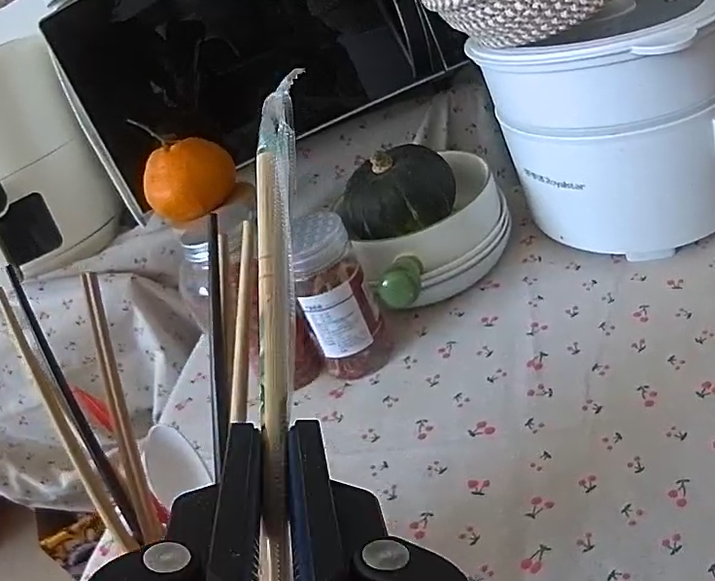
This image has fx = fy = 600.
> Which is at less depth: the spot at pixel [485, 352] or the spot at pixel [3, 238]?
the spot at pixel [485, 352]
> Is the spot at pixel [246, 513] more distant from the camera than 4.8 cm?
yes
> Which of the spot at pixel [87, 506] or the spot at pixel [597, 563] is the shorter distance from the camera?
the spot at pixel [597, 563]
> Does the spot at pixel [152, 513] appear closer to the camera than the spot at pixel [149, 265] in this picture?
yes
